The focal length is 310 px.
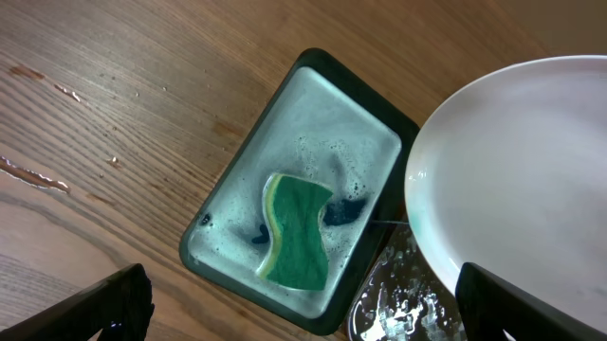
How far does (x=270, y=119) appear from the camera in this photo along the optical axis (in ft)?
1.165

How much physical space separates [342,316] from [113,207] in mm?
273

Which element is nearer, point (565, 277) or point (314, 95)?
point (565, 277)

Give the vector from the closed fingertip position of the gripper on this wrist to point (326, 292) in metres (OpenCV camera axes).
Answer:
(0.027, 0.106, 0.259)

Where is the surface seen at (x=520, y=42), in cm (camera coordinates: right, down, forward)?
(37.7, -22.6, 53.2)

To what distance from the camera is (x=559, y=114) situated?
171 mm

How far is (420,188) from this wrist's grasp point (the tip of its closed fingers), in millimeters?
157

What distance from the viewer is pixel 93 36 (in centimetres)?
30.2

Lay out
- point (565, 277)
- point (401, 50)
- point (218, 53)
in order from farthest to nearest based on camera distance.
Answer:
1. point (401, 50)
2. point (218, 53)
3. point (565, 277)

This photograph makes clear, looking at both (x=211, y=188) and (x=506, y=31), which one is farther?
(x=506, y=31)

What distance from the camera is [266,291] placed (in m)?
0.331

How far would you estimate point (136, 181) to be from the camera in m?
0.301

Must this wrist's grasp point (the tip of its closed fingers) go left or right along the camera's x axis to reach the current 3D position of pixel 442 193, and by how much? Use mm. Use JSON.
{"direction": "right", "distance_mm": 100}

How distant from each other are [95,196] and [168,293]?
11.6cm

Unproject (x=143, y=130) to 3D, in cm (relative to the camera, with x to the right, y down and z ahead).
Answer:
(-16.2, -4.1, 30.9)

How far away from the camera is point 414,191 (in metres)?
0.227

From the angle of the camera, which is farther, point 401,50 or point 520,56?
point 520,56

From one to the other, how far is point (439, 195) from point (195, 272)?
0.791ft

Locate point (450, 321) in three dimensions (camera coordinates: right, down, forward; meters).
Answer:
(0.196, 0.202, 0.410)

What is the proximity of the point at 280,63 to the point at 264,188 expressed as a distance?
0.495 feet

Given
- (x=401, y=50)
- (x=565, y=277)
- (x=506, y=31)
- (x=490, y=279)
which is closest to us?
(x=490, y=279)

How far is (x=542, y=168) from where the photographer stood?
0.185 m

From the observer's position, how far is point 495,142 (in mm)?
194

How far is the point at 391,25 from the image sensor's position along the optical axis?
0.437m

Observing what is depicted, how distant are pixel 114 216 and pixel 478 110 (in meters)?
0.317

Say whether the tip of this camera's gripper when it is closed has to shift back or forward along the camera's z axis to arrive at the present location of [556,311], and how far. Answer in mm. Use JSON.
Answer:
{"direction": "back", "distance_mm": 32}

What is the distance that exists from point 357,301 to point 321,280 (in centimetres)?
5.9
